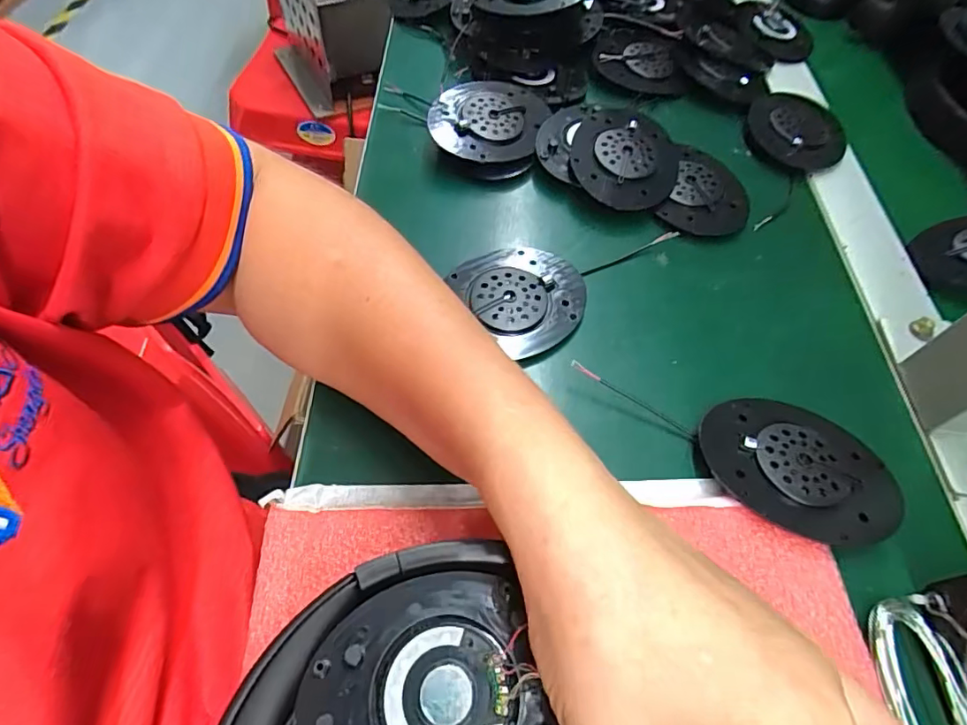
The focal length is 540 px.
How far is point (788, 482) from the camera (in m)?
0.237
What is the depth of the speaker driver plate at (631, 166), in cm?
34.2
